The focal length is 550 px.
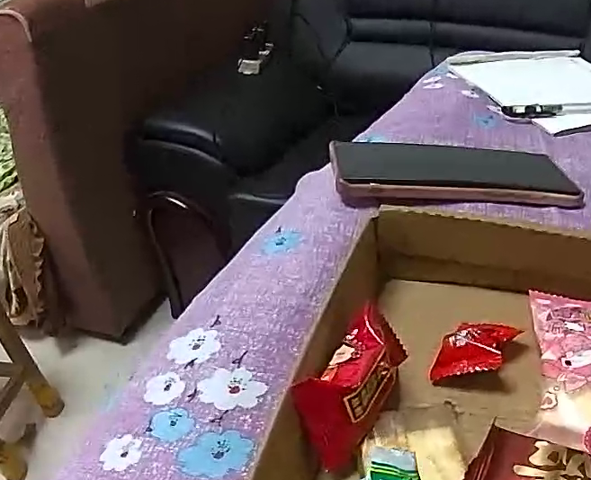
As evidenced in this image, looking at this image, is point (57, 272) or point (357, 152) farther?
point (57, 272)

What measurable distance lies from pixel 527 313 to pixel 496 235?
40 millimetres

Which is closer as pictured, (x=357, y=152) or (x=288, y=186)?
(x=357, y=152)

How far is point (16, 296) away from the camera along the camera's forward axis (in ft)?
4.639

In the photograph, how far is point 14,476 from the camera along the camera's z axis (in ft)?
3.666

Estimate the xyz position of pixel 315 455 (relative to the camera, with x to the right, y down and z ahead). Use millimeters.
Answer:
(6, 76, 186)

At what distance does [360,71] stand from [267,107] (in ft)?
0.954

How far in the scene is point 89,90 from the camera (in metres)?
1.146

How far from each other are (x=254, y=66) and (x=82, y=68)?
1.609ft

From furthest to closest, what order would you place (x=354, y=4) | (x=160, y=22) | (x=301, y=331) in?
(x=354, y=4), (x=160, y=22), (x=301, y=331)

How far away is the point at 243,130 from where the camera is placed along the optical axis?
1.224m

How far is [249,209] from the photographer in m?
1.197

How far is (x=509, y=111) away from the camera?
45.4 centimetres

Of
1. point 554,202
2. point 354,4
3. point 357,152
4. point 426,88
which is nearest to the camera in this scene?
point 554,202

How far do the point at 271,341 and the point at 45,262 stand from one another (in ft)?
4.133

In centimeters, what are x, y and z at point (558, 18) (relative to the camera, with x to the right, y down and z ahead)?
(61.0, -60.1, 121.3)

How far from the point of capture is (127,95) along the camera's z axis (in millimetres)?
1252

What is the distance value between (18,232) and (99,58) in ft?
1.550

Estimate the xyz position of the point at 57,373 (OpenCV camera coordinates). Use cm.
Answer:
(-67.5, 32.5, 141.2)

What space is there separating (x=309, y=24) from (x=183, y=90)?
39.7cm

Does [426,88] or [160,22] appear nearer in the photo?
[426,88]

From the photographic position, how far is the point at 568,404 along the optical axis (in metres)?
0.172

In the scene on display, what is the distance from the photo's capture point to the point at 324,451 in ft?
0.583
